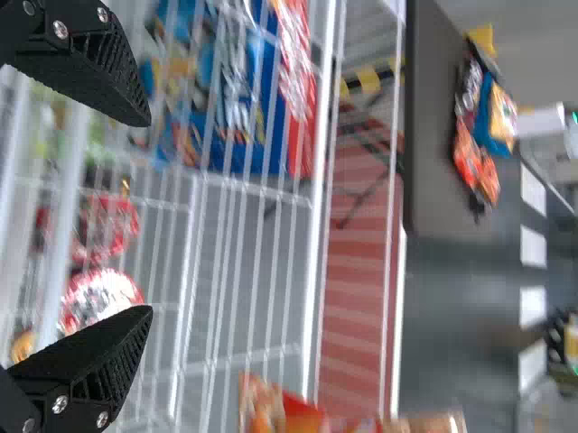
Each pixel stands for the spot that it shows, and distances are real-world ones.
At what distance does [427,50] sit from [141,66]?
37.74 inches

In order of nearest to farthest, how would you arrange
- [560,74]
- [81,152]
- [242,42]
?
[81,152] → [242,42] → [560,74]

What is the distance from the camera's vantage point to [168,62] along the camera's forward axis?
41.9cm

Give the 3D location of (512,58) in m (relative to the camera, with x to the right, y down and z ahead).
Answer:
(0.909, -0.650, 1.460)

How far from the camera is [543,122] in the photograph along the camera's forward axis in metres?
2.03

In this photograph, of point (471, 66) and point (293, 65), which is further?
point (471, 66)

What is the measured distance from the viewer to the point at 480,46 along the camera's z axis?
135.9 centimetres

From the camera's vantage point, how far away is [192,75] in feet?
1.33

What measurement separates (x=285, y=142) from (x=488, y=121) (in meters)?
1.12

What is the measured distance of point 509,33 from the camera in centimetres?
136.2

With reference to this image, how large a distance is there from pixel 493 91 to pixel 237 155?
1.20 meters

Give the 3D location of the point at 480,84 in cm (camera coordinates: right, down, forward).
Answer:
(66.1, -46.0, 124.3)

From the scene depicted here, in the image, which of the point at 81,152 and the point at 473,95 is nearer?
the point at 81,152

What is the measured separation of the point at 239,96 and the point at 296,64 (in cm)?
7.9

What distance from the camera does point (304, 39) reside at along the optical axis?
1.376 ft

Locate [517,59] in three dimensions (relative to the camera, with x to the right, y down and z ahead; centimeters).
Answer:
(93.3, -64.8, 146.3)

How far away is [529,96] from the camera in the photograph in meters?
1.75

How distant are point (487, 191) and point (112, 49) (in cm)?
144.9

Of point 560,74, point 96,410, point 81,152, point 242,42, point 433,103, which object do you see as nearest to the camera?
point 96,410

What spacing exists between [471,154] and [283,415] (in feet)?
3.88

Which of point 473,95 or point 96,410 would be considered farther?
point 473,95

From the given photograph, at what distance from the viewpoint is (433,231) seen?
110.1 cm

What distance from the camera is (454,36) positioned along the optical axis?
1.24 metres
